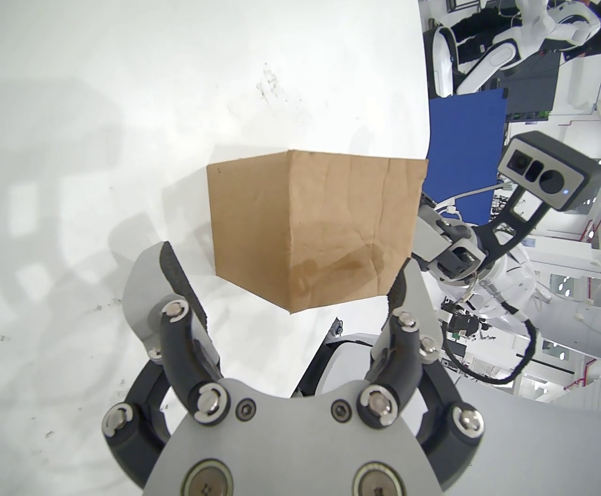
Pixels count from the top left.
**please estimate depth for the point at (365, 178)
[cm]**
Roughly 11.5 cm.

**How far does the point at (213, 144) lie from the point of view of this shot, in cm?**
Roughly 15.1 cm.

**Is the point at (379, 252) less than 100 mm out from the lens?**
No.

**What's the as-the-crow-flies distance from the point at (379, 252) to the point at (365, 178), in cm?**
Roughly 4.5 cm.

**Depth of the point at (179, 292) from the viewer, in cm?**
Roughly 8.6 cm.

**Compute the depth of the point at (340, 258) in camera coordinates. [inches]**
Roughly 4.8 in.

